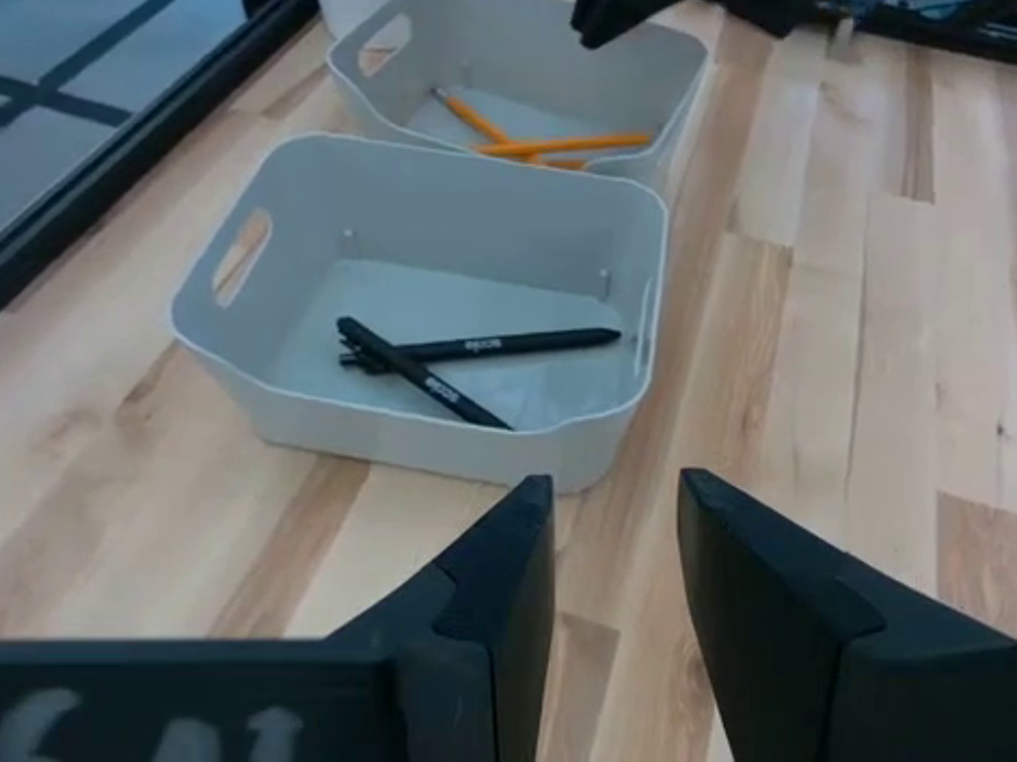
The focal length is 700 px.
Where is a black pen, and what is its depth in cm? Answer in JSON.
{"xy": [361, 337], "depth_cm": 34.9}
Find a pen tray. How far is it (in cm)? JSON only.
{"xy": [443, 245], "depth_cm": 38.6}
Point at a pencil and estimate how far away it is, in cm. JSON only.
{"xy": [616, 139], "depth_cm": 46.4}
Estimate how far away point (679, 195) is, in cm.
45.8
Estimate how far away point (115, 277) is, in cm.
38.9
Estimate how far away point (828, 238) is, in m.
0.443
